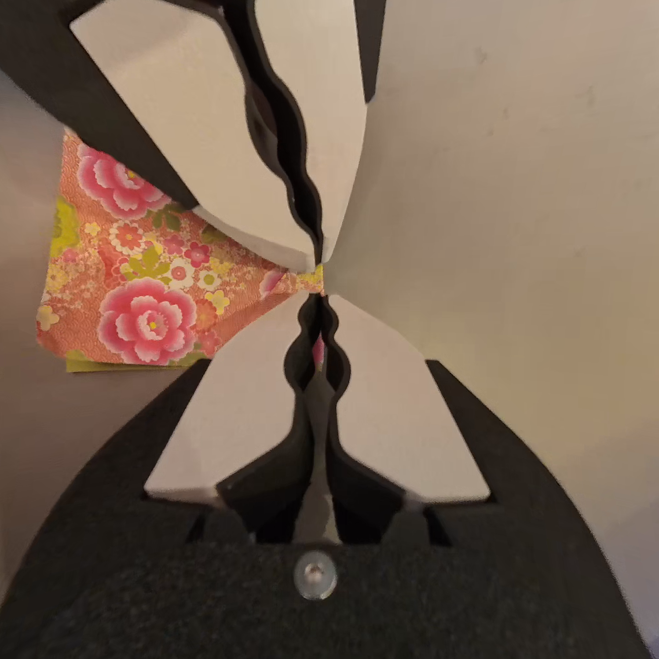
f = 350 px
Which one is farther, camera-wise: the spot at (248,188) or the spot at (541,155)?
Of the spot at (248,188) and the spot at (541,155), the one with the larger depth is the spot at (541,155).
What's the z-distance of the spot at (402,89) from the camera?
The picture puts the spot at (402,89) at a depth of 15.7 centimetres.
Find the distance between the spot at (159,160) and the camera.
Along the camera's viewing axis, the spot at (159,160) is 8.3 centimetres out.
What's the z-distance of the spot at (504,335) from the camera?
Along the camera's viewing axis, the spot at (504,335) is 15.9 centimetres out.
Work out how far the spot at (159,160) is from the spot at (541,155).
A string stretched from the spot at (159,160) to the spot at (541,155) would measure 16.7 centimetres.
How far away from the viewer does the spot at (632,340) sit?
Along the camera's viewing axis, the spot at (632,340) is 17.0 centimetres out.
How far away does the spot at (75,507) sit from the point where this was shot?
The spot at (75,507) lies at roughly 5.9 centimetres from the camera.
how far is it the spot at (632,340) to the spot at (248,188)
A straight line from the spot at (632,340) to the spot at (248,188) would be 18.4 centimetres long.
